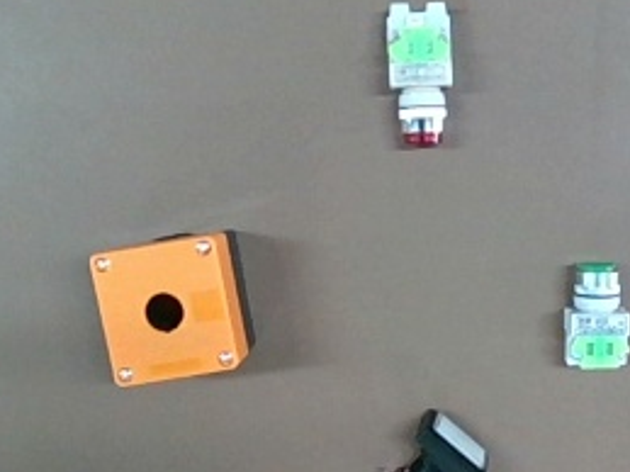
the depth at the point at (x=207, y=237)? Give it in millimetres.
539 mm
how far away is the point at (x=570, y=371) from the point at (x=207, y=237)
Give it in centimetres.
24.1 cm
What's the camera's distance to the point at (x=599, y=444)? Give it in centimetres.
58.7 cm
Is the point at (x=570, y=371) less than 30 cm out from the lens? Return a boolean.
false
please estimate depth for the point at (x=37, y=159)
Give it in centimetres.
60.7 cm
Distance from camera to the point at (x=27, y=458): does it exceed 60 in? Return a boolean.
false
